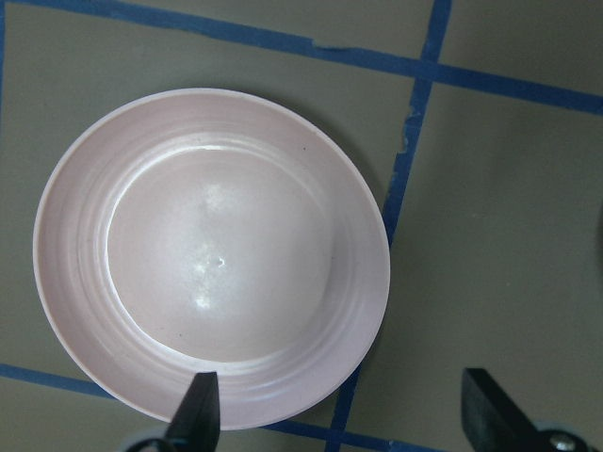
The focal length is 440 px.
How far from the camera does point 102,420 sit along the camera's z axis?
11.94 inches

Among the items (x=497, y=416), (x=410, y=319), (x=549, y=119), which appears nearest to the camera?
(x=497, y=416)

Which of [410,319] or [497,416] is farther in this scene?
[410,319]

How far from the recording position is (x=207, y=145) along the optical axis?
9.96 inches

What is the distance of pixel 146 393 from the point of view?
273 mm

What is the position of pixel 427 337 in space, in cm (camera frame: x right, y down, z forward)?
(7.8, 7.0, 27.8)

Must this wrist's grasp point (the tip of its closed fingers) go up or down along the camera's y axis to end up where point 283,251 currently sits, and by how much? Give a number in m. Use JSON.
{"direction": "up", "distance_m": 0.043}

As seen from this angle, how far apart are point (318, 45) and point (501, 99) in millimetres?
105

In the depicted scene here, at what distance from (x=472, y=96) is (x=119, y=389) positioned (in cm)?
27.1

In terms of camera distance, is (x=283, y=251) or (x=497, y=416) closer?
(x=497, y=416)

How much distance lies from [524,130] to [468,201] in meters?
0.049

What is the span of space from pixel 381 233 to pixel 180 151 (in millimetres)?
124

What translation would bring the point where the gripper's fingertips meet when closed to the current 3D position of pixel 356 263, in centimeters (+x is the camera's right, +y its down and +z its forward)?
(1.8, -3.7, 9.6)

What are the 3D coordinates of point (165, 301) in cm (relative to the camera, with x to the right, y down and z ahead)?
(-8.7, 4.7, 27.6)

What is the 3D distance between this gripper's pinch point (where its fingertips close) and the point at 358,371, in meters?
0.133

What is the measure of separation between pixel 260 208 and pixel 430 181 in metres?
0.101

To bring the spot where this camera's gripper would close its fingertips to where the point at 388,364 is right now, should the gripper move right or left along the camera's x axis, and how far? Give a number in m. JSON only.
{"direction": "right", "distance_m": 0.043}

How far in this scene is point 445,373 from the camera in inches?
11.15

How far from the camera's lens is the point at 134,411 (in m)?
0.301

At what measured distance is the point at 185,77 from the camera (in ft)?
0.812

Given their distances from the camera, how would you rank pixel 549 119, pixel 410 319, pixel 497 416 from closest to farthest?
pixel 497 416
pixel 549 119
pixel 410 319

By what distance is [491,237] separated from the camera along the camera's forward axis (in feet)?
0.856

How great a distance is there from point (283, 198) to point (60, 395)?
0.209 meters

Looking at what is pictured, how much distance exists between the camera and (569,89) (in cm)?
23.9

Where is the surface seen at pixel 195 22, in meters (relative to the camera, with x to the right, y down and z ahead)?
(-0.060, -0.113, 0.240)

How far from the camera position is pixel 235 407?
27.4 centimetres
